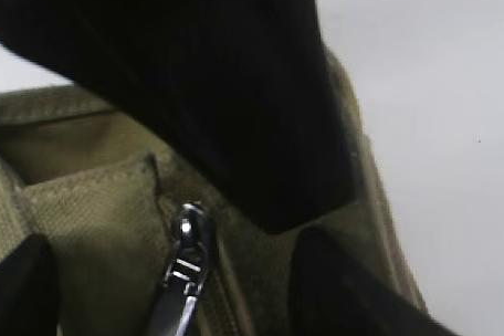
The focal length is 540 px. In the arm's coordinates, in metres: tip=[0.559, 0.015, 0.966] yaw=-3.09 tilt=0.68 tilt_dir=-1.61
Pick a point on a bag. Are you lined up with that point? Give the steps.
Bag: at (125, 220)
Spot straight below the gripper: (174, 282)
Error right in the picture ≈ -0.012 m
Error up in the picture ≈ 0.015 m
Picture right, in the arm's axes = (cos(yaw), sin(yaw)) = (cos(-3.09), sin(-3.09)) = (-0.999, -0.052)
Picture up, in the arm's axes = (-sin(yaw), cos(yaw)) = (0.052, -0.999)
Move = error right × picture right + error up × picture up = -0.012 × (-0.999, -0.052) + 0.015 × (0.052, -0.999) = (0.013, -0.014) m
Target = tip + move = (0.559, 0.015) + (0.013, -0.014) = (0.572, 0.001) m
Distance to move = √(0.013² + (-0.014)²) = 0.019 m
Lined up (within 0.02 m)? 0.019 < 0.02, so yes
